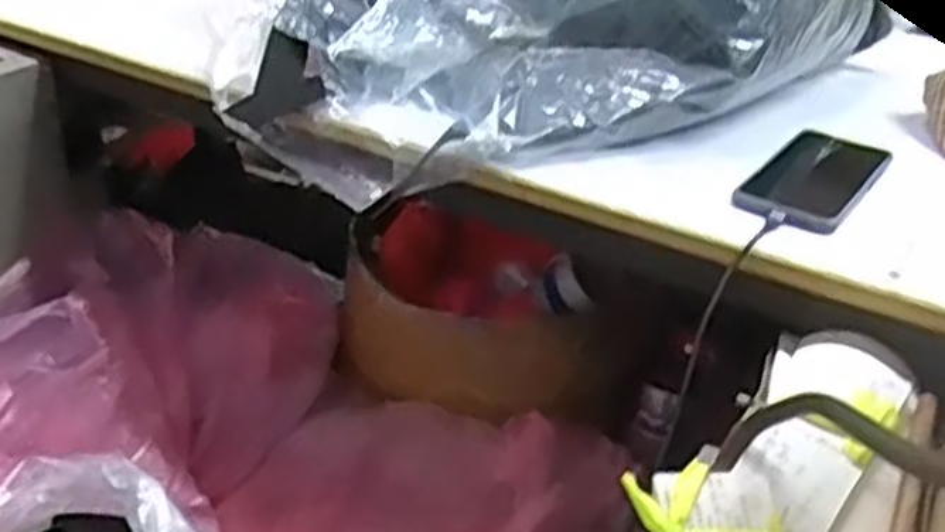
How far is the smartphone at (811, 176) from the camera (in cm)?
78.5
